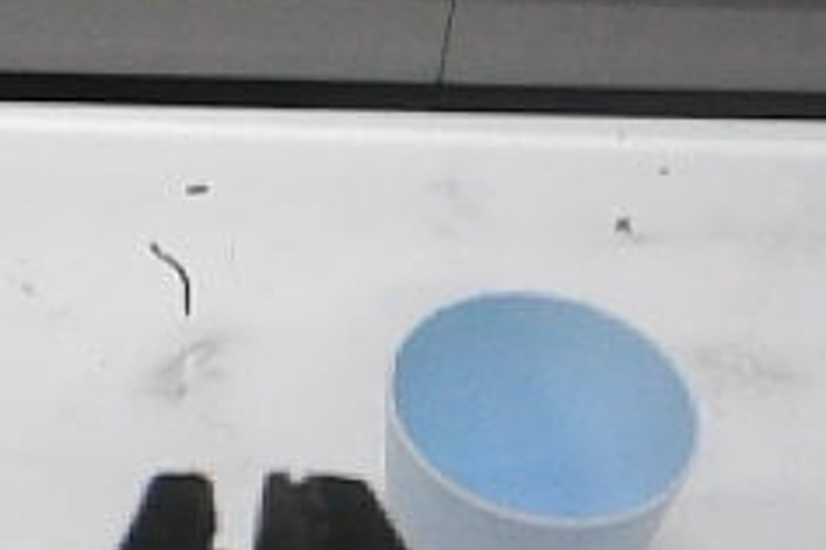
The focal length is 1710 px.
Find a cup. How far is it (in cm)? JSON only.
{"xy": [540, 418], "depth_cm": 46.2}
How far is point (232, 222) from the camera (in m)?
0.576
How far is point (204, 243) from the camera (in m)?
0.568
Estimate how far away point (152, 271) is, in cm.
55.6
